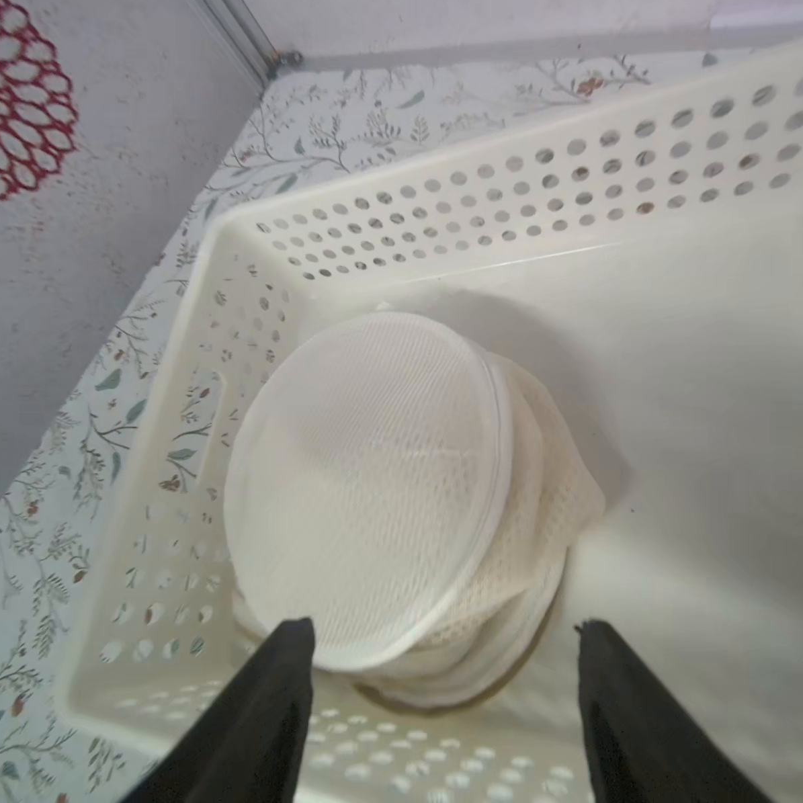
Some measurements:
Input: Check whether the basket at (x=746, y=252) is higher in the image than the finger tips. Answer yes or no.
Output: yes
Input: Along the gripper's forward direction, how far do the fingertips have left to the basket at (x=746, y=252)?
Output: 17.3 cm
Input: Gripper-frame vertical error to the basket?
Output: up 4.4 cm
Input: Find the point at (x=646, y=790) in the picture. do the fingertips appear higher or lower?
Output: higher
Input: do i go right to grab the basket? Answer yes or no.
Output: yes
